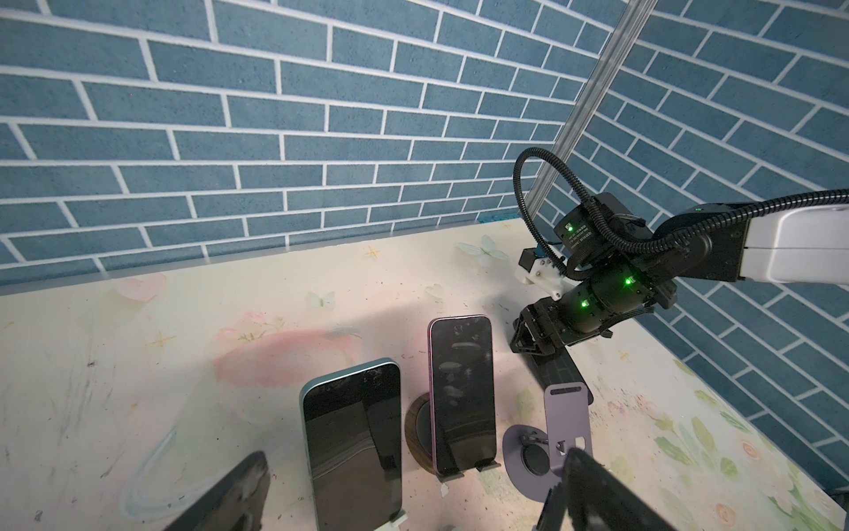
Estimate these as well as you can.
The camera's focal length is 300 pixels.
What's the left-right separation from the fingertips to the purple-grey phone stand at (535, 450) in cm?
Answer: 14.8 centimeters to the right.
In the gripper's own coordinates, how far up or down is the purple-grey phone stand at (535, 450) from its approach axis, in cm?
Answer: 24.6 centimeters down.
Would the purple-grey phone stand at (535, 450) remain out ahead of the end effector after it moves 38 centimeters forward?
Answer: Nope.
